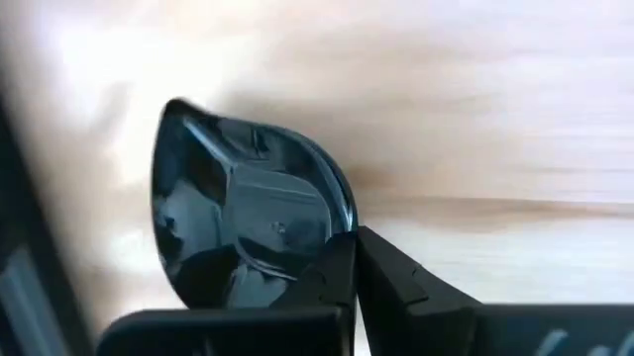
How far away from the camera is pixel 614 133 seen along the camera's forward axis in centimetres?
10.0

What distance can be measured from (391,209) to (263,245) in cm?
5.3

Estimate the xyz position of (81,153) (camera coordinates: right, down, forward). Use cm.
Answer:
(-11.6, -1.3, 15.5)

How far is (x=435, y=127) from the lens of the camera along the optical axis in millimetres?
112

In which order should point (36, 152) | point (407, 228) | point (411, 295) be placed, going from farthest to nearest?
point (36, 152)
point (407, 228)
point (411, 295)

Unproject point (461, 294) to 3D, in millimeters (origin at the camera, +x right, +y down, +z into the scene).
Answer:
(28, 22, 62)

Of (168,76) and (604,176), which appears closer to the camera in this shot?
(604,176)

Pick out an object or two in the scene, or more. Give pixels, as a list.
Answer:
- glossy leaf-shaped plate (248, 207)

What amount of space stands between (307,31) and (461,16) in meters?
0.050

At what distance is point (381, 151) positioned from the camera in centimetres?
12.0

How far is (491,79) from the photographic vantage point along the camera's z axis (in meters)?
0.103

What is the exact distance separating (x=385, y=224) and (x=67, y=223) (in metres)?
0.165

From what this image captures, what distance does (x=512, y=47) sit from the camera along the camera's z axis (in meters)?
0.099

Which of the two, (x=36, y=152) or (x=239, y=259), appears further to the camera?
(x=36, y=152)

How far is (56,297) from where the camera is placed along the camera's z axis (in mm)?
171

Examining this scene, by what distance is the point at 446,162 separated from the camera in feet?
0.379

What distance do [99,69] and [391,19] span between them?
0.122 metres

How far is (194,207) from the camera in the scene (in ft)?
0.362
